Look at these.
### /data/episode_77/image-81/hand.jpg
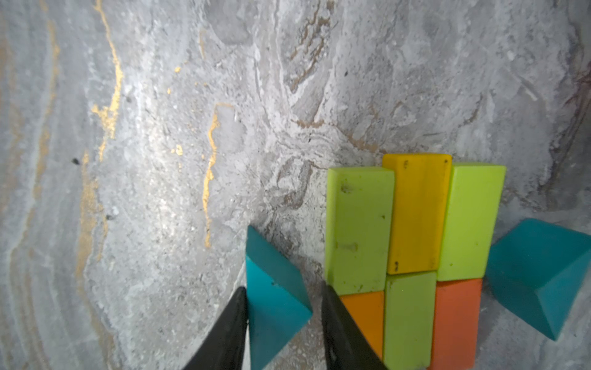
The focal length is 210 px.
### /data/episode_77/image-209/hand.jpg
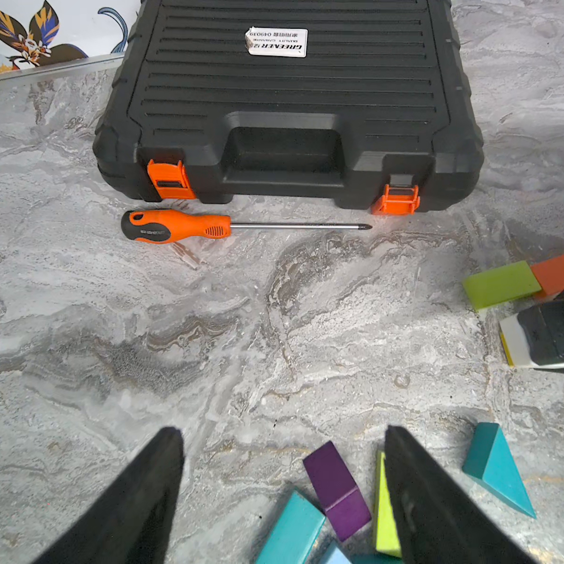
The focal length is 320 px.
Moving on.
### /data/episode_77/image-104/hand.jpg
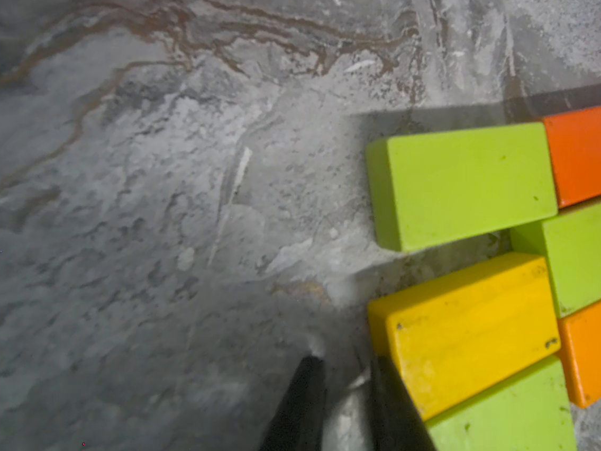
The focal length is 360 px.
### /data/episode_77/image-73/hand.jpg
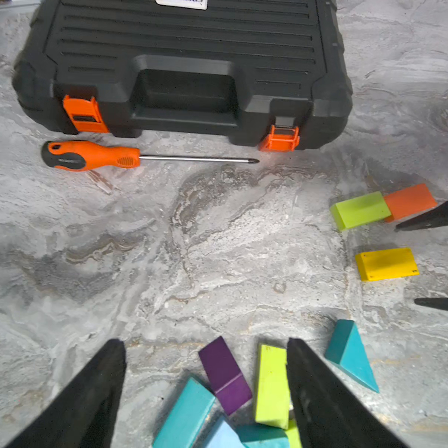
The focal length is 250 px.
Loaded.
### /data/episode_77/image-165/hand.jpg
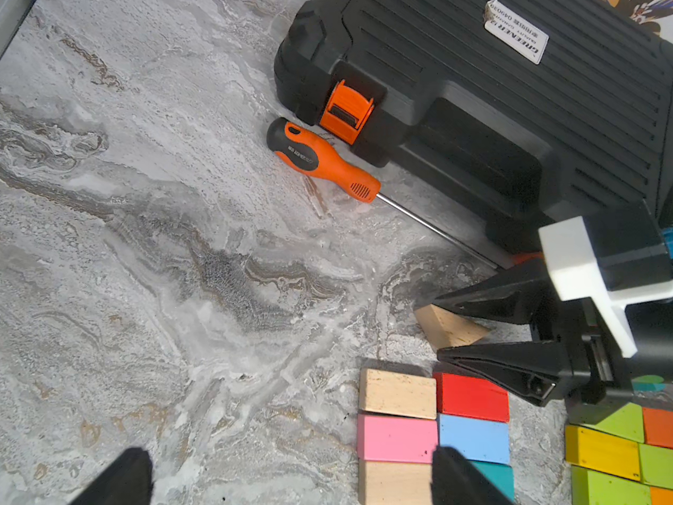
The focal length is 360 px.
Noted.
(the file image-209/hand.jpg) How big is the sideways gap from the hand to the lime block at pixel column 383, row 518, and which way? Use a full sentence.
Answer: Measured sideways from the fingers, the position of the lime block at pixel column 383, row 518 is 76 millimetres to the right.
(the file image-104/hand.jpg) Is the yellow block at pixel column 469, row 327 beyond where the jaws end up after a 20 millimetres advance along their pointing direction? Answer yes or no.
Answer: No.
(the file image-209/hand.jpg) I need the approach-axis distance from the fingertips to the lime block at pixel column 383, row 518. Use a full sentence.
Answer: Only counting the approach direction, the lime block at pixel column 383, row 518 is forward of the fingertip plane by 71 millimetres.
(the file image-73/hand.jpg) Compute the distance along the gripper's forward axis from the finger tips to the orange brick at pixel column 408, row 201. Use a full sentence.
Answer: Measured along the approach axis, the fingertips are short of the orange brick at pixel column 408, row 201 by 211 millimetres.
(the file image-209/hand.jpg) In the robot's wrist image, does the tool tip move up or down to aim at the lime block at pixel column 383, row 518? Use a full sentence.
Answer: To point straight at the lime block at pixel column 383, row 518, the robot's hand shifts in its camera picture down.
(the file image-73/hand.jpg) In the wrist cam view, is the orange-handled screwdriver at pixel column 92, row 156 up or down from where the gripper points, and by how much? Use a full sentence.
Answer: The up/down offset of the orange-handled screwdriver at pixel column 92, row 156 from the tool axis, in the tool frame, is 9 millimetres up.
